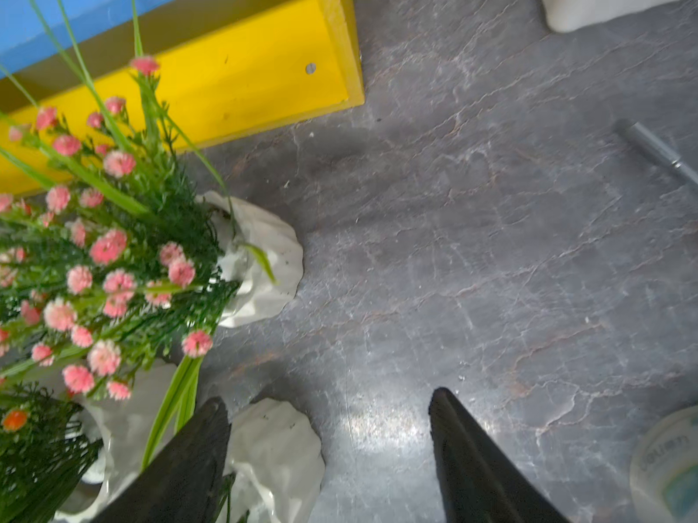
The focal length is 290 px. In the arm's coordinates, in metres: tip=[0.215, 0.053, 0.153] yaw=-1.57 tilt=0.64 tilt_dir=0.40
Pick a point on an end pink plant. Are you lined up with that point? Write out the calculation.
End pink plant: at (197, 344)
Where the gripper would land if it went straight down: (375, 343)
Error right in the picture ≈ -0.053 m
Error up in the picture ≈ 0.019 m
Picture right, in the arm's axes = (cos(yaw), sin(yaw)) = (cos(-1.57), sin(-1.57)) = (0.001, -1.000)
Picture up, in the arm's axes = (-sin(yaw), cos(yaw)) = (1.000, 0.001)
Move = error right × picture right + error up × picture up = -0.053 × (0.001, -1.000) + 0.019 × (1.000, 0.001) = (0.019, 0.053) m
Target = tip + move = (0.215, 0.053) + (0.019, 0.053) = (0.234, 0.106) m
Length of the move = √(0.019² + 0.053²) = 0.056 m
Lined up (within 0.02 m)? 0.056 ≥ 0.02, so no
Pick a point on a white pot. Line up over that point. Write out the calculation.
White pot: at (275, 462)
Where the gripper would land if it went straight down: (375, 343)
Error right in the picture ≈ -0.060 m
Error up in the picture ≈ -0.066 m
Picture right, in the arm's axes = (cos(yaw), sin(yaw)) = (cos(-1.57), sin(-1.57)) = (0.001, -1.000)
Picture up, in the arm's axes = (-sin(yaw), cos(yaw)) = (1.000, 0.001)
Move = error right × picture right + error up × picture up = -0.060 × (0.001, -1.000) + (-0.066) × (1.000, 0.001) = (-0.066, 0.060) m
Target = tip + move = (0.215, 0.053) + (-0.066, 0.060) = (0.149, 0.113) m
Length of the move = √((-0.066)² + 0.060²) = 0.089 m
Lined up before the move (within 0.02 m)? 0.089 ≥ 0.02, so no
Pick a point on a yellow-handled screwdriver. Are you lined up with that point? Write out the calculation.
Yellow-handled screwdriver: at (639, 135)
Where the gripper would land if it went straight down: (375, 343)
Error right in the picture ≈ 0.173 m
Error up in the picture ≈ 0.135 m
Picture right, in the arm's axes = (cos(yaw), sin(yaw)) = (cos(-1.57), sin(-1.57)) = (0.001, -1.000)
Picture up, in the arm's axes = (-sin(yaw), cos(yaw)) = (1.000, 0.001)
Move = error right × picture right + error up × picture up = 0.173 × (0.001, -1.000) + 0.135 × (1.000, 0.001) = (0.135, -0.173) m
Target = tip + move = (0.215, 0.053) + (0.135, -0.173) = (0.350, -0.120) m
Length of the move = √(0.135² + (-0.173)²) = 0.219 m
Lined up (within 0.02 m)? 0.219 ≥ 0.02, so no
